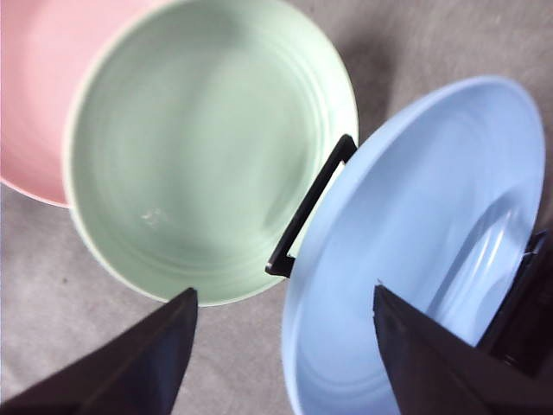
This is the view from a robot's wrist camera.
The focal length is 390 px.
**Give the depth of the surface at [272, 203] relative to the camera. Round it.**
29cm

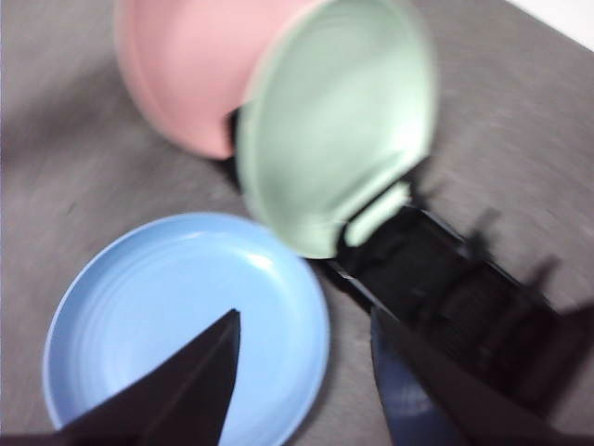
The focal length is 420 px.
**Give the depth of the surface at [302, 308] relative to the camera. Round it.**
34cm

